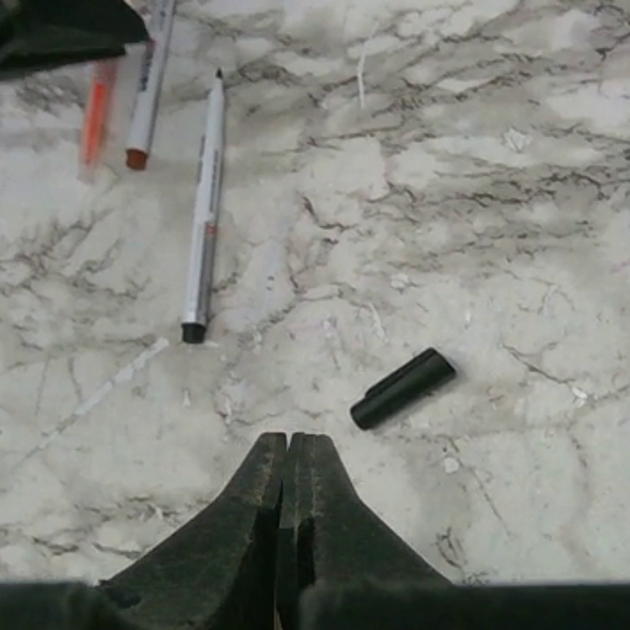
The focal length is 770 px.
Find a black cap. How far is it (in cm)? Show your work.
Pixel: (403, 387)
Edges: (354, 423), (448, 358)
Apparent size = √((448 − 354)² + (423 − 358)²) = 114 px
Actual size ≈ 4.2 cm
Depth = focal length × actual size ÷ apparent size = 770 × 4.2 ÷ 114 = 28.4 cm
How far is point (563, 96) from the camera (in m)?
0.283
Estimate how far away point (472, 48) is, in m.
0.307
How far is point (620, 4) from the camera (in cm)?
28.0
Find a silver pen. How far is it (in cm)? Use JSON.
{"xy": [201, 207], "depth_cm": 34.8}
